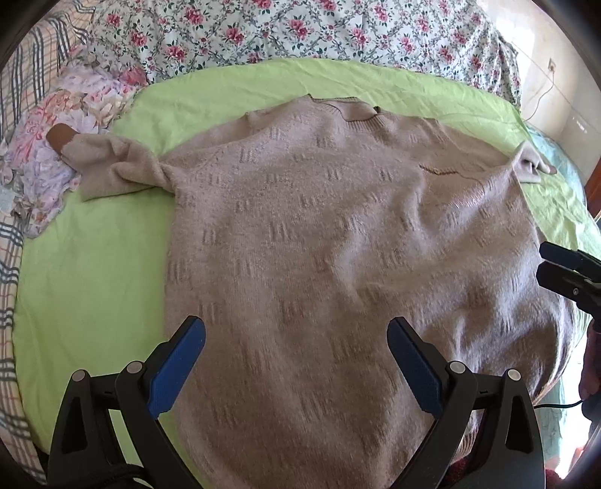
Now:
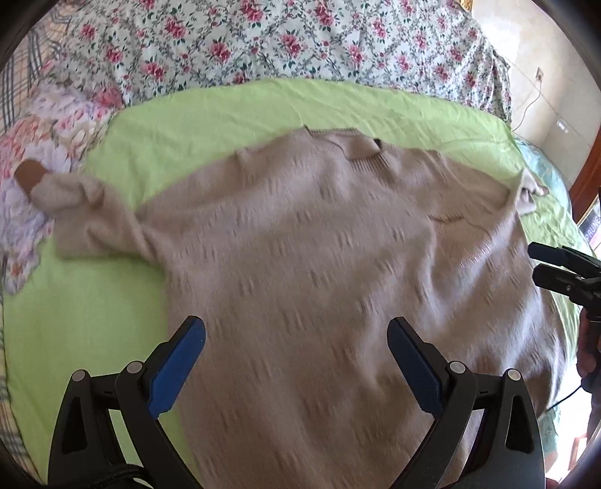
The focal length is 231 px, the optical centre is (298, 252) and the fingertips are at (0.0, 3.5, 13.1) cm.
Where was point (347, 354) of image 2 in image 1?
[327, 262]
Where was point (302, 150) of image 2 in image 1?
[303, 109]
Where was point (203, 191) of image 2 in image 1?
[216, 141]
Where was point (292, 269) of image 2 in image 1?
[284, 193]
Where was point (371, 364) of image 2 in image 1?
[351, 274]
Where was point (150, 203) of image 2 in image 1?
[170, 152]
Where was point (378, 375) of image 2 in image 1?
[357, 286]
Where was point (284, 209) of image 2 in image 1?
[283, 151]
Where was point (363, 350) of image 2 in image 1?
[343, 261]
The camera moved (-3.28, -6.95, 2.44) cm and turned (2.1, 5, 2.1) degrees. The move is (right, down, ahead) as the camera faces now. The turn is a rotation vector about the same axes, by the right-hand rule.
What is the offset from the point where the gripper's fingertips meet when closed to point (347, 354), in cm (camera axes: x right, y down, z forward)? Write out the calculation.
Match in image 1: (327, 262)
Lens distortion: too large to triangulate
Depth ≈ 17.2 cm
Right of the camera ≈ 4.0 cm
Down from the camera ≈ 8.2 cm
From the fingertips = (right, down, depth) − fingertips = (4.0, 8.2, 17.2) − (0.0, 3.5, 13.1) = (4.0, 4.7, 4.1) cm
Would closing now pinch that exact spot? no
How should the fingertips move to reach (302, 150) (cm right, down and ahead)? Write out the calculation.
Match in image 1: (303, 109)
Lens distortion: too large to triangulate
Depth ≈ 30.8 cm
Right of the camera ≈ 0.7 cm
Down from the camera ≈ -14.7 cm
From the fingertips = (right, down, depth) − fingertips = (0.7, -14.7, 30.8) − (0.0, 3.5, 13.1) = (0.7, -18.2, 17.7) cm
Would closing now pinch that exact spot? no
